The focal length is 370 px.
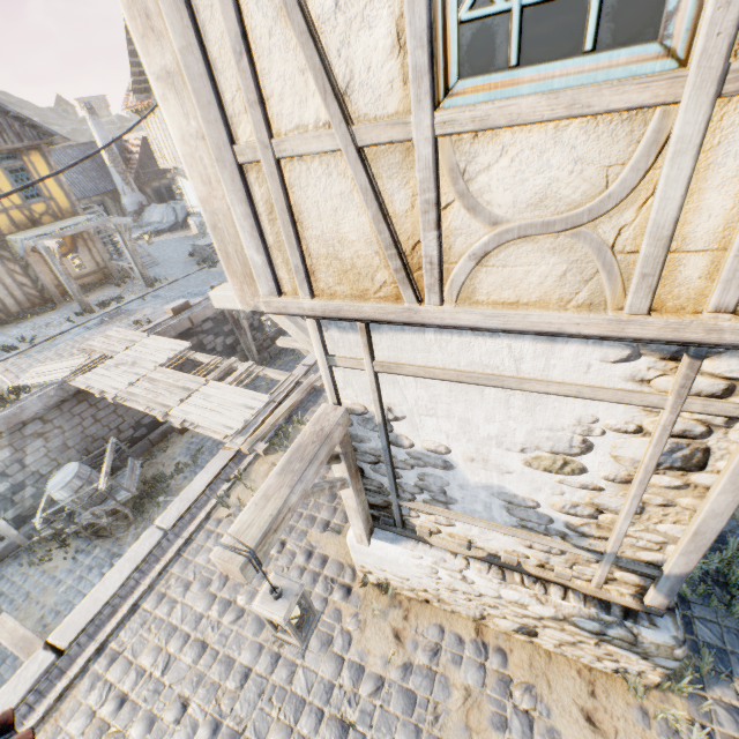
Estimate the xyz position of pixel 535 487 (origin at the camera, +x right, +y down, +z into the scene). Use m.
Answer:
(1.39, 0.99, 3.09)

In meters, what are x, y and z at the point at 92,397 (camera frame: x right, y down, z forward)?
(-8.59, 0.88, 11.48)

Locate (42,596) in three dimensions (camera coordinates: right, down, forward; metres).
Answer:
(-8.00, 5.55, 9.03)

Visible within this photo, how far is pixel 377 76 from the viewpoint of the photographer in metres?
1.67

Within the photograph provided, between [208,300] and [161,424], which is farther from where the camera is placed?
[208,300]

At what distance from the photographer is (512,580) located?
3799 mm

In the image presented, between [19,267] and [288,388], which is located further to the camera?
[19,267]

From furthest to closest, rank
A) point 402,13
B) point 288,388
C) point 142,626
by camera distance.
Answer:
point 288,388 > point 142,626 > point 402,13

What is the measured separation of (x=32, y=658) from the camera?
15.4 ft

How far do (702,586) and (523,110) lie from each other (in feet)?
17.8

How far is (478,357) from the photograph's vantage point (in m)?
2.56

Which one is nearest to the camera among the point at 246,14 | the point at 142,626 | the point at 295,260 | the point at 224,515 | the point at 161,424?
the point at 246,14

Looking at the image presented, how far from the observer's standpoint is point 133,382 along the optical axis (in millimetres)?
9711

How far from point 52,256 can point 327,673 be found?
16.8 m

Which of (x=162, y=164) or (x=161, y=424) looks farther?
(x=162, y=164)

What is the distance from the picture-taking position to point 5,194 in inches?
116

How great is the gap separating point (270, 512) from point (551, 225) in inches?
94.4

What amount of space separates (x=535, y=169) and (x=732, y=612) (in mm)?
5378

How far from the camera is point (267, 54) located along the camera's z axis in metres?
1.79

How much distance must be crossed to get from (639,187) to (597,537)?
2835 millimetres

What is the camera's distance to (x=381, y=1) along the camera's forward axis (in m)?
1.51

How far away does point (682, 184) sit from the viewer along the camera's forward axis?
56.9 inches

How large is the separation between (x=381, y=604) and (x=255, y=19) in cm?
556
